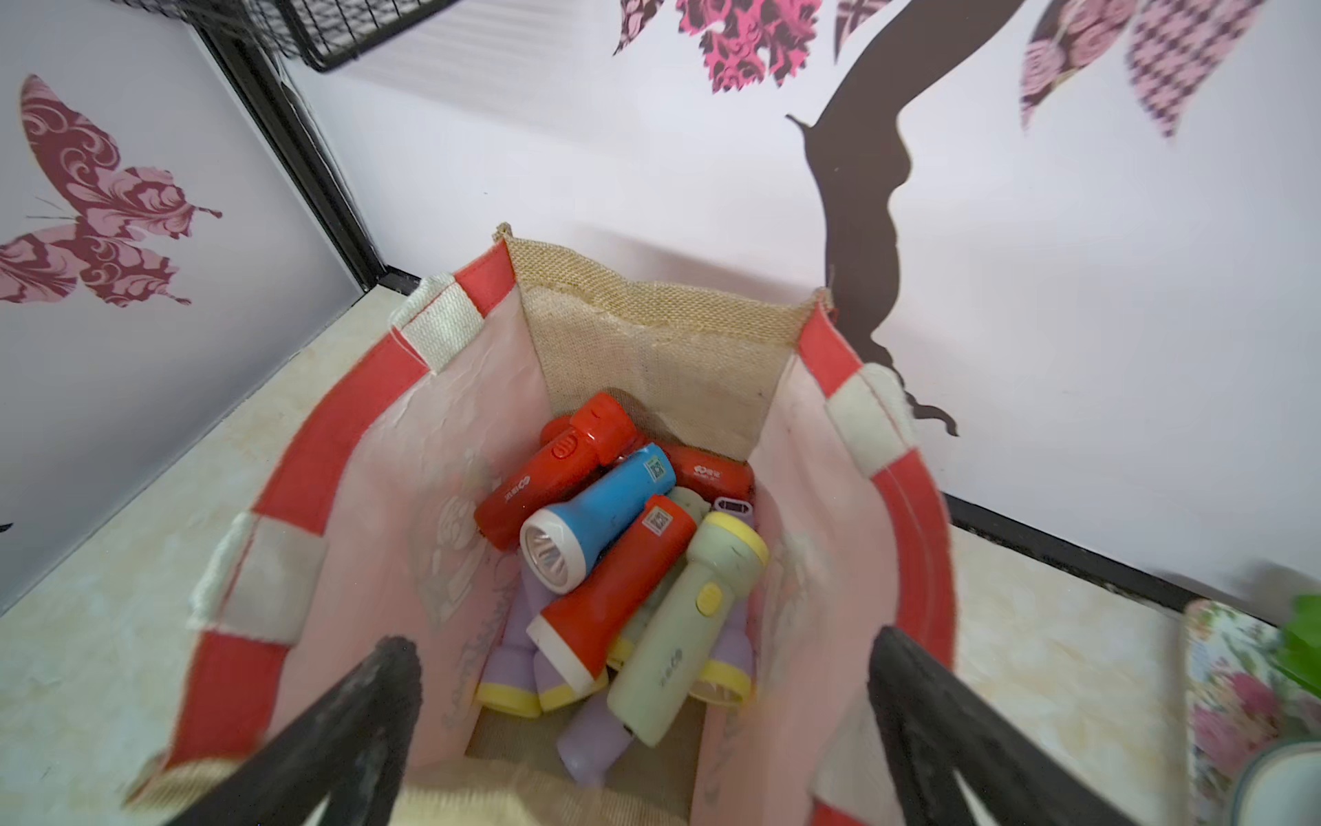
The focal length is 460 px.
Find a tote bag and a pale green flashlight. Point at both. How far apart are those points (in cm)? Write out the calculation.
Tote bag: pixel (658, 343), depth ≈ 26.6 cm
Pale green flashlight: pixel (686, 621), depth ≈ 25.8 cm
Difference across the image ≈ 14.6 cm
Depth difference = 26.6 - 25.8 = 0.8 cm
Straight-line distance = sqrt(difference across the image^2 + depth difference^2) = sqrt(14.6^2 + 0.8^2) = 14.6 cm
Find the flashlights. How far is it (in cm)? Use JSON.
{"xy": [616, 565], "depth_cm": 28.6}
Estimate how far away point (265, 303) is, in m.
0.541
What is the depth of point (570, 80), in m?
0.342
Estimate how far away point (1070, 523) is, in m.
0.405
